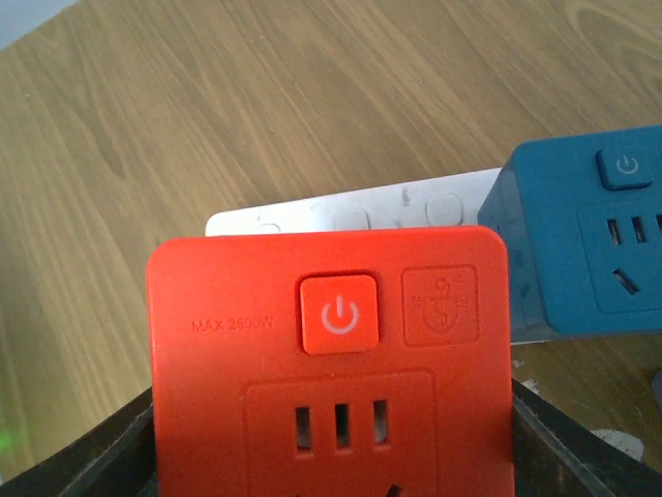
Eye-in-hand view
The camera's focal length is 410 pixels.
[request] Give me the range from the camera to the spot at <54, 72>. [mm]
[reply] 283 millimeters
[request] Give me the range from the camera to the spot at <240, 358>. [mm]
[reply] 68 millimeters
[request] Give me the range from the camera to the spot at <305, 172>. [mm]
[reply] 232 millimeters
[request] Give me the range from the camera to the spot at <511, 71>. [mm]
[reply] 228 millimeters
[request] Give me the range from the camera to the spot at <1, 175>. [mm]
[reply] 267 millimeters
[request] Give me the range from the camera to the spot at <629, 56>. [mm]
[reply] 219 millimeters
